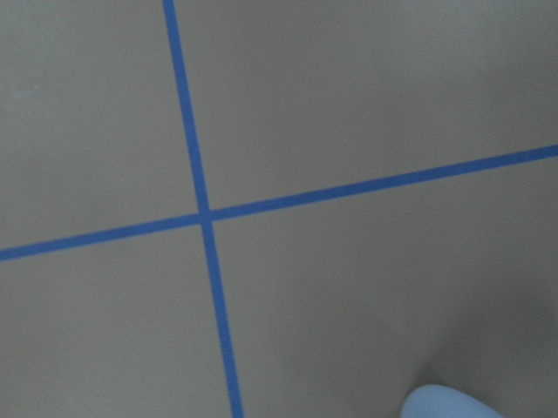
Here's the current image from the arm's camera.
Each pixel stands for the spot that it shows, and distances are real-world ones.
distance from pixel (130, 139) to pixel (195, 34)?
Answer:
112 millimeters
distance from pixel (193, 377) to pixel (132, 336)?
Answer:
64 millimeters
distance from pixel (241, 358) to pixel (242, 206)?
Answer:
131 millimeters
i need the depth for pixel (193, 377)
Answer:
348 millimeters
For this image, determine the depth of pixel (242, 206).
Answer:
356 millimeters
